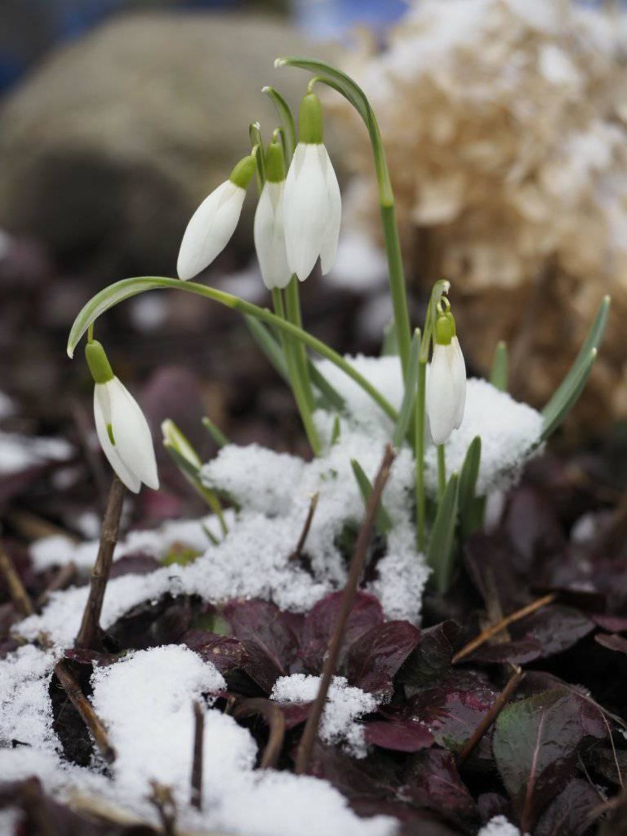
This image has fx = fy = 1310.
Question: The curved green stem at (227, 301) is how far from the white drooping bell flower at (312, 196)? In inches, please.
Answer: 1 in.

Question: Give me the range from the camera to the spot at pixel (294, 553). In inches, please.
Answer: 10 in.

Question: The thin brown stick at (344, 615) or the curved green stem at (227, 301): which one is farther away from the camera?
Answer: The curved green stem.

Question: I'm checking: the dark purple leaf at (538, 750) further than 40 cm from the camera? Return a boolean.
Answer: False

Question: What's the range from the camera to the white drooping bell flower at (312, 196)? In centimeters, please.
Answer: 20 cm.

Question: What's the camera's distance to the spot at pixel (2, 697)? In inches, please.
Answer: 8 in.

